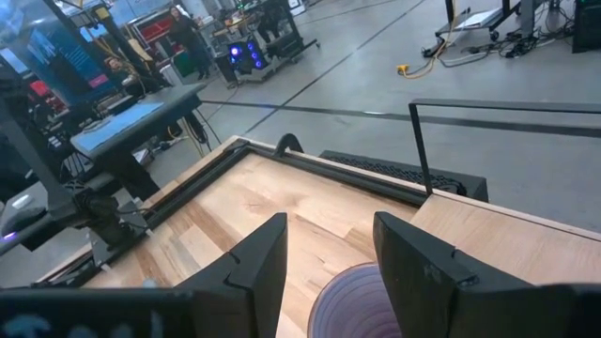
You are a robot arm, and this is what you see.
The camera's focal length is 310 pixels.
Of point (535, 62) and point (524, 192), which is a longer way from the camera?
Point (535, 62).

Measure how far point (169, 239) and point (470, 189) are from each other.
About 73 cm.

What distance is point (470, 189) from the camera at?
About 77 cm.

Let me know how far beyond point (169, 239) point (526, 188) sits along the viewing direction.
About 77 cm.

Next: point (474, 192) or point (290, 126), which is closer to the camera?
Point (474, 192).

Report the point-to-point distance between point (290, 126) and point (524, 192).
About 208 cm.

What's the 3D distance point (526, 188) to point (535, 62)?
About 134 cm.

